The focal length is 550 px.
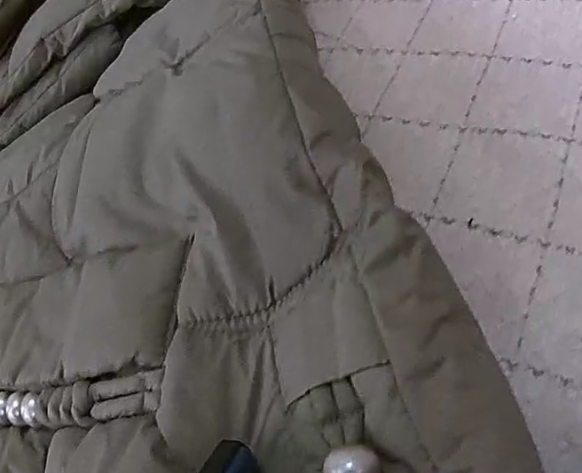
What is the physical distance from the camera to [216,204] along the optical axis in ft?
0.481

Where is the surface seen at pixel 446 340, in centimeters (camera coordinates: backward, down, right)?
(-10.4, 2.1, 3.1)

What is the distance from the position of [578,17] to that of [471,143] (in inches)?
2.78

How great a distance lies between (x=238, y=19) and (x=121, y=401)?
0.124 meters

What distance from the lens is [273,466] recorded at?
0.109m

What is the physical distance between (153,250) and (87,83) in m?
0.161

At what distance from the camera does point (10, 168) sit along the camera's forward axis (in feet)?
0.809

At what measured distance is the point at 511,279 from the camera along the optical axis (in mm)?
139

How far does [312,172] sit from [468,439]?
72mm

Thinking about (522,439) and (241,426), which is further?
(241,426)

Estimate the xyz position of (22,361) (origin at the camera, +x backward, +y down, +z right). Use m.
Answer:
(-0.167, 0.038, -0.094)

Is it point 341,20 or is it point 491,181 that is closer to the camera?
point 491,181

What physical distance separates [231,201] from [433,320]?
63 millimetres

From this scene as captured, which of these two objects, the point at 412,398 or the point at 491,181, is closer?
the point at 412,398

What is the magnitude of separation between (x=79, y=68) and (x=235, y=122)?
0.169 meters

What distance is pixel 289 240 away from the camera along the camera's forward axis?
0.128 metres

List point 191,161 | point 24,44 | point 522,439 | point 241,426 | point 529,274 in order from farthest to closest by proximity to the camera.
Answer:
point 24,44, point 191,161, point 529,274, point 241,426, point 522,439

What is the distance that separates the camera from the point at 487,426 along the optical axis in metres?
0.092

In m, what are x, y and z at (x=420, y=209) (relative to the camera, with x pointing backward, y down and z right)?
(-0.164, -0.008, 0.040)

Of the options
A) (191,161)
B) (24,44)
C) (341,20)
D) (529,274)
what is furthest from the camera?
(24,44)

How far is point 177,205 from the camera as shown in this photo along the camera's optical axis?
160mm

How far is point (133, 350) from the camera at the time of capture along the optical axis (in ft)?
0.469

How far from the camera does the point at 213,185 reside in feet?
0.489
